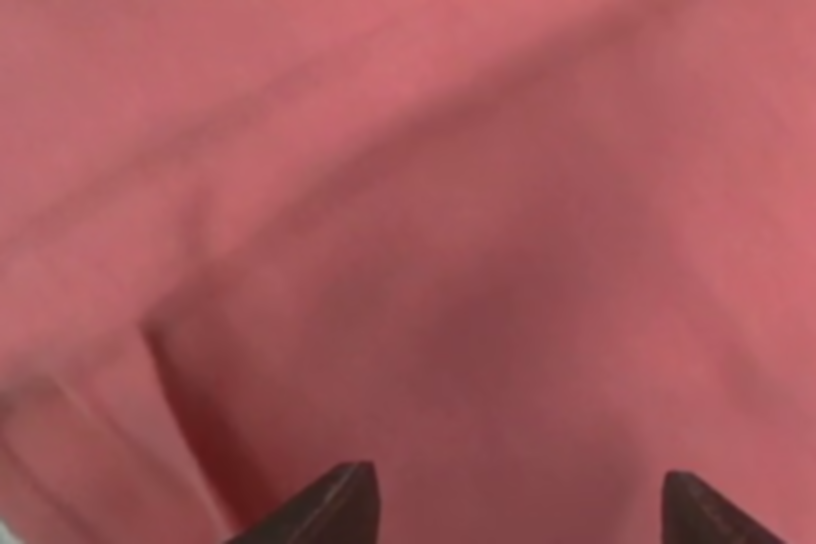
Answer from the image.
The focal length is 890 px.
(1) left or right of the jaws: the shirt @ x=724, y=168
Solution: right
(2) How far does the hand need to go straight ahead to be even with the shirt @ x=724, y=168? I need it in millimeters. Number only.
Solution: 42
